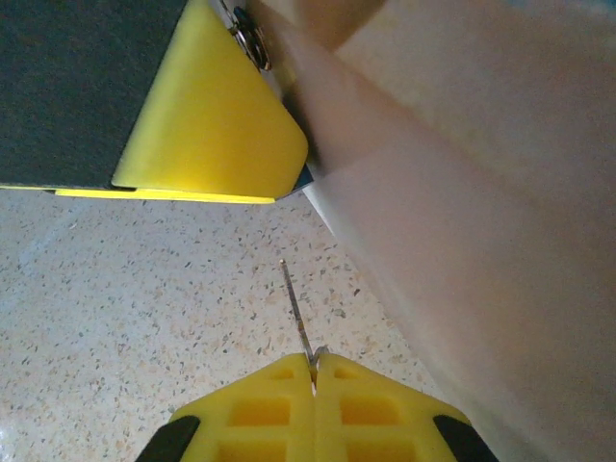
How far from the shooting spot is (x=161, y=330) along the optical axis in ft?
0.67

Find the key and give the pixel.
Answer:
(295, 306)

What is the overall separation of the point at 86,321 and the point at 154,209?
0.269 ft

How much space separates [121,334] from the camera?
21.5 cm

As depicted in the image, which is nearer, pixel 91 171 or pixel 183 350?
pixel 91 171

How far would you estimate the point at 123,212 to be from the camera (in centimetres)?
26.7

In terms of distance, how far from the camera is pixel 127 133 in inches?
2.49

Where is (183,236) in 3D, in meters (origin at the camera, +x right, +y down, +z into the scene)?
(-0.077, 0.001, 0.231)

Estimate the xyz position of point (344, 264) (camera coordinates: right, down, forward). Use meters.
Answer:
(0.016, 0.014, 0.178)

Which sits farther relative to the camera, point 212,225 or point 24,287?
point 24,287

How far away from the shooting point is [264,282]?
0.19m

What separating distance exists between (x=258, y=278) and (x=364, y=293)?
5.7 centimetres

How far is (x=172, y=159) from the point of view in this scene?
0.222ft

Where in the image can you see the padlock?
(252, 41)

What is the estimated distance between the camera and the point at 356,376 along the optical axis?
78mm

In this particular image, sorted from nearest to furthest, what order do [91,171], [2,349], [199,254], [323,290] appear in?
1. [91,171]
2. [323,290]
3. [199,254]
4. [2,349]

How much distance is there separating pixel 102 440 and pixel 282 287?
0.12 m

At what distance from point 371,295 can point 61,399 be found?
18.7cm

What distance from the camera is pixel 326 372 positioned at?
3.14 inches
